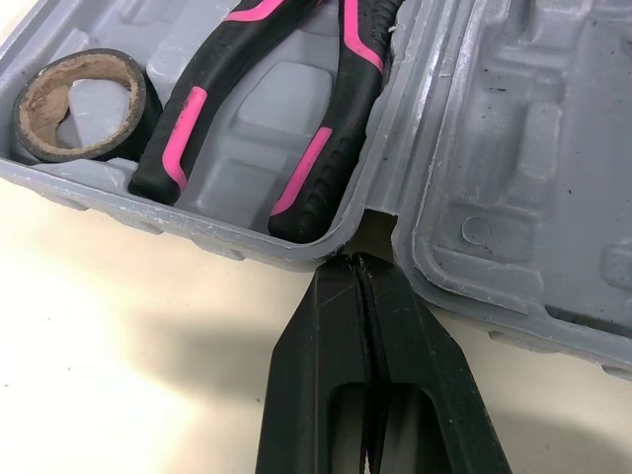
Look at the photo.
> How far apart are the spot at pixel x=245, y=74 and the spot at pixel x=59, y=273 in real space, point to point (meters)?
0.081 meters
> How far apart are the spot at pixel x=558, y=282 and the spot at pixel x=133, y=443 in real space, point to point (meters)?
0.111 meters
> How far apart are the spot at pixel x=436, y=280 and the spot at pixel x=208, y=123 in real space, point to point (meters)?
0.075 meters
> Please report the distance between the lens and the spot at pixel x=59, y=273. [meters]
0.113 meters
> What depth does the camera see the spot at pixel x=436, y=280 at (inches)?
3.2 inches
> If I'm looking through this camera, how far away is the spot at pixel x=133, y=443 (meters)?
0.094 meters
